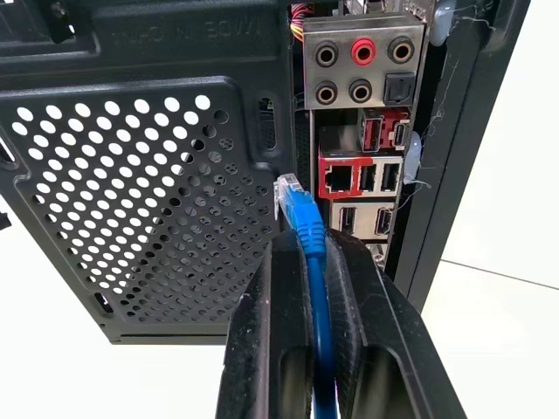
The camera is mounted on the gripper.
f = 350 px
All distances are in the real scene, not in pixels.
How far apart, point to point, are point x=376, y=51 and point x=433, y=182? Close to 55 mm.
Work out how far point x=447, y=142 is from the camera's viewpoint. The camera is 120 mm from point x=447, y=142.
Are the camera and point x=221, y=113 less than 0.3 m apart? Yes.
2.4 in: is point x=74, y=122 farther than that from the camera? Yes.
